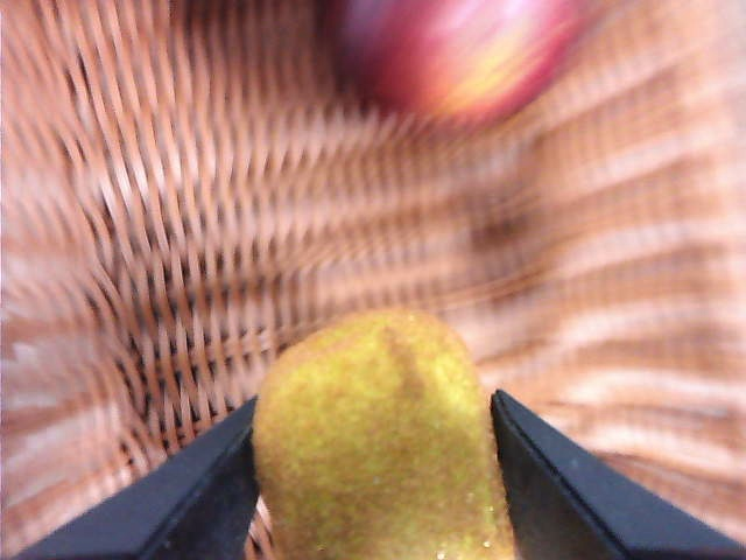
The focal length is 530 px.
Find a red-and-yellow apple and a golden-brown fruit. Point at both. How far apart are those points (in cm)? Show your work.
Red-and-yellow apple: pixel (461, 53), depth ≈ 11.4 cm
Golden-brown fruit: pixel (380, 436), depth ≈ 9.6 cm
Difference across the image ≈ 7.9 cm
Depth difference = 11.4 - 9.6 = 1.8 cm
Total distance = √(difference across the image² + depth difference²) = √(7.9² + 1.8²) = 8.1 cm
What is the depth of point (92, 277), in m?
0.155
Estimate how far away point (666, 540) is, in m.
0.068
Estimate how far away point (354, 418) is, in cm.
9.7
